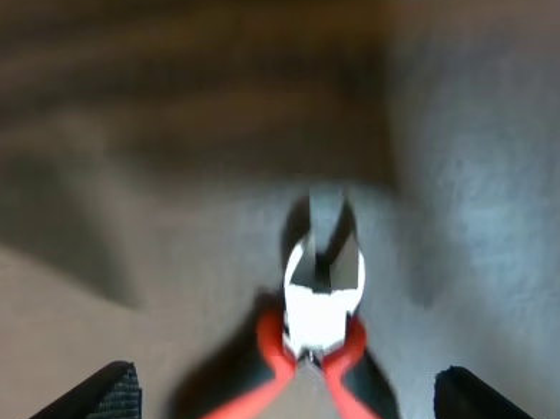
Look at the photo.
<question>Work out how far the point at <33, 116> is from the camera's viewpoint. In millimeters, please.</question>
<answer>It's roughly 82 millimeters from the lens.</answer>
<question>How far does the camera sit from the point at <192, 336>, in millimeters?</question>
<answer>Estimated at 115 millimeters.</answer>
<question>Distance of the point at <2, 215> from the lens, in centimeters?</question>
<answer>Somewhere near 9.3 centimeters.</answer>
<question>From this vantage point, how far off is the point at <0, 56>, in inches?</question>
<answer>I'd say 3.0 inches.</answer>
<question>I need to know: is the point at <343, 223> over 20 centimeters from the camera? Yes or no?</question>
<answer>no</answer>
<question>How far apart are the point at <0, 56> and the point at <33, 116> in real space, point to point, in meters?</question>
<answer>I get 0.010 meters.</answer>
